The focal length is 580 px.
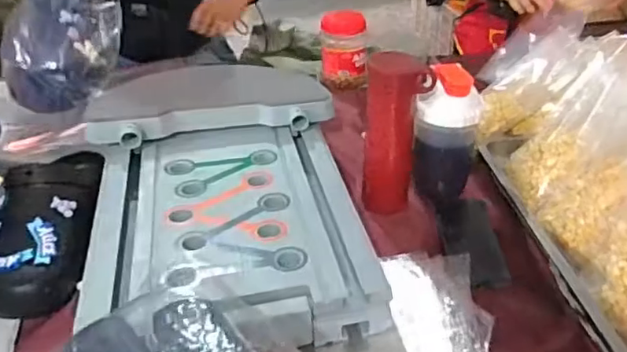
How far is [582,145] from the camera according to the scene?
75.8cm

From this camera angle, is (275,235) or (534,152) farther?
(534,152)

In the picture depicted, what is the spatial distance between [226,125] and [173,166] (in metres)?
0.11

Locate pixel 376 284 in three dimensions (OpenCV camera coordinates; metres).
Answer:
(0.068, 0.112, 0.612)

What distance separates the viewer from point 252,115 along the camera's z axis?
0.89 metres

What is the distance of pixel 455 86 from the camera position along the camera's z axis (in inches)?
29.23

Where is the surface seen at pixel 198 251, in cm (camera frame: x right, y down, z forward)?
(-12.1, 8.0, 66.8)

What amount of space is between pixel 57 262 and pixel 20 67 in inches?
17.77

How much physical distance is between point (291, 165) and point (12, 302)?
1.151 feet

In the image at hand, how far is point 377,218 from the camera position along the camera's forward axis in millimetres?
811

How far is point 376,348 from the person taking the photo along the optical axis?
0.62 metres

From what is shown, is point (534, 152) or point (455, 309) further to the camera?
point (534, 152)

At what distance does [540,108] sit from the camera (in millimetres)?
944

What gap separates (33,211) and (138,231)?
12.4 centimetres

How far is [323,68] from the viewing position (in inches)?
46.97

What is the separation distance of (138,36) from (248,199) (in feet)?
2.93

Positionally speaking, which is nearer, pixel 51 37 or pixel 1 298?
pixel 1 298

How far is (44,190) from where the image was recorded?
75.0 centimetres

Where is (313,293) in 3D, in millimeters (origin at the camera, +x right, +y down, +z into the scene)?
(3, 118, 608)

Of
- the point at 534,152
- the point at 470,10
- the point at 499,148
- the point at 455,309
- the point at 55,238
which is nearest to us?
the point at 455,309

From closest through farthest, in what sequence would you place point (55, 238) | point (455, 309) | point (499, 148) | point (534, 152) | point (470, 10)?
1. point (455, 309)
2. point (55, 238)
3. point (534, 152)
4. point (499, 148)
5. point (470, 10)

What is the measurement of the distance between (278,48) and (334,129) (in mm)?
535

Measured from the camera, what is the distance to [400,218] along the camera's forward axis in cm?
79.8
